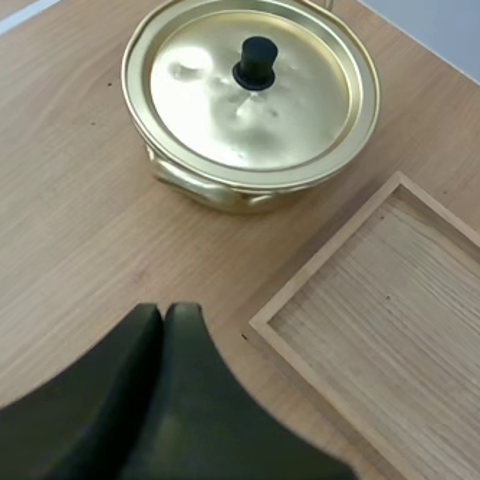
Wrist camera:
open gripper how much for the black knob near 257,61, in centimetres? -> It's about 2 centimetres across.
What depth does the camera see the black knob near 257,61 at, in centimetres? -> Its depth is about 34 centimetres.
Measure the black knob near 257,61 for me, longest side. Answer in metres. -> About 0.03 metres, I think.
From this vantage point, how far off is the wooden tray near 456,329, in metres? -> Maybe 0.36 metres.
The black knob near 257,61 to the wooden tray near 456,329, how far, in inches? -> 8 inches or so.
